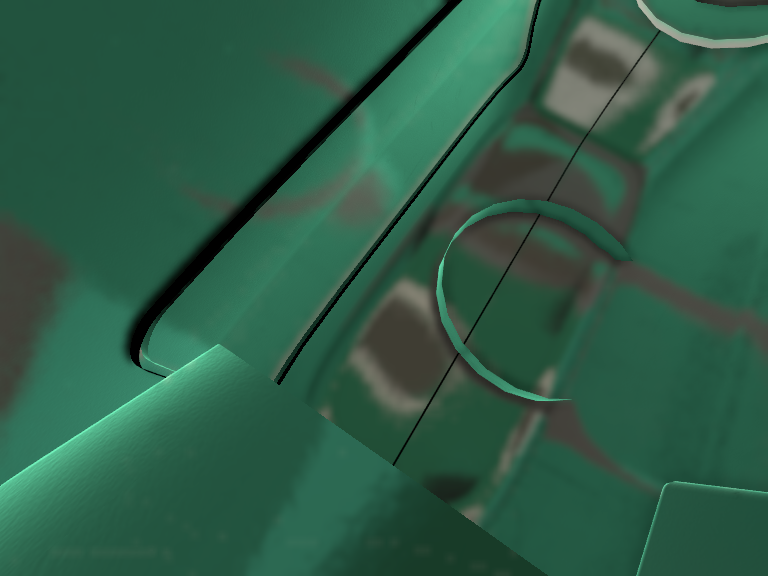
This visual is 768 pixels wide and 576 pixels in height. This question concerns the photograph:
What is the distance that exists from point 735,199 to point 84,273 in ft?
0.909

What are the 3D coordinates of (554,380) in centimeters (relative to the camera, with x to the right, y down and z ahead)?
(9.9, 5.4, 22.0)

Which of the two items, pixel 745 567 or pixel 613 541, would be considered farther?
pixel 613 541

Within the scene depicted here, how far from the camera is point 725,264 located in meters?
0.177

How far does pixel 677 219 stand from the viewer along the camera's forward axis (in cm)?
23.4

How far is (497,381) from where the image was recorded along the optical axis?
0.213 m

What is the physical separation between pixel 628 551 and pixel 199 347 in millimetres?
160

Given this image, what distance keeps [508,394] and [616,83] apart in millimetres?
243

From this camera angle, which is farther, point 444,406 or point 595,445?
point 444,406

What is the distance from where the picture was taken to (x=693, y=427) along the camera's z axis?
139mm

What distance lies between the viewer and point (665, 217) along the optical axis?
246 mm

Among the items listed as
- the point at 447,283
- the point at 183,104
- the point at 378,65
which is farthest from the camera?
the point at 447,283

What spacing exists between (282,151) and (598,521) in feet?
0.580

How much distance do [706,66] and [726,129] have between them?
49mm

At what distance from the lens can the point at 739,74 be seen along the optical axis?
0.247 meters

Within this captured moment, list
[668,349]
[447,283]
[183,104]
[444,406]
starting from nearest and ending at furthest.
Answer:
[183,104] → [668,349] → [444,406] → [447,283]

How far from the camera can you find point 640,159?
28.4 cm

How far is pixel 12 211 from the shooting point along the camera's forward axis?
0.167 ft

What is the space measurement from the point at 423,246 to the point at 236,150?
174 millimetres

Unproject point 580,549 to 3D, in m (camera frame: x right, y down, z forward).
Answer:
(0.077, 0.102, 0.148)

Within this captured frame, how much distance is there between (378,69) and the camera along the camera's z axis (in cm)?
12.1

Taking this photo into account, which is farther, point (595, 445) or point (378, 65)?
point (595, 445)

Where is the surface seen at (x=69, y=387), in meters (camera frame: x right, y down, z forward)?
(-0.063, 0.020, 0.076)
